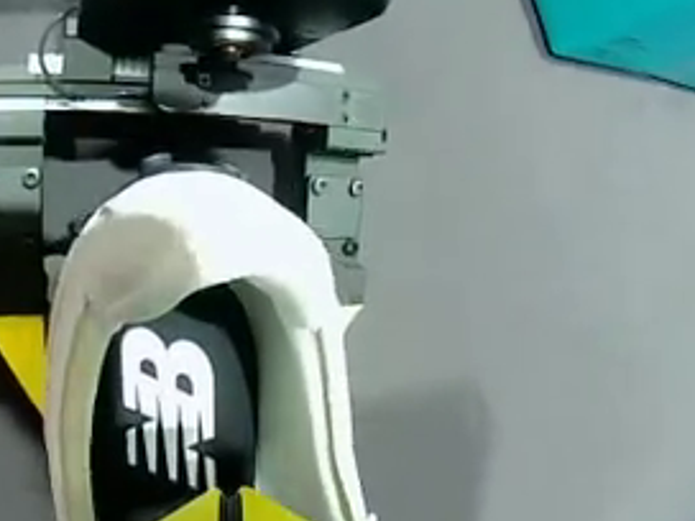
dist the surface at <512, 435> to the black insole @ <172, 412> (centimetres): 19.4
3D distance between the surface at <54, 113> and the surface at <494, 427> (centimetres): 24.6
the surface at <54, 113> vs the black insole @ <172, 412> nearer camera: surface at <54, 113>
depth order the surface at <192, 98> vs the surface at <44, 24> - farther: surface at <44, 24>
farther from lens, the surface at <540, 88> or the surface at <410, 458>: surface at <540, 88>
the surface at <494, 427> distance from viewpoint (centimetres): 26.9
the surface at <44, 24>–the surface at <410, 458> distance (centimetres): 25.1
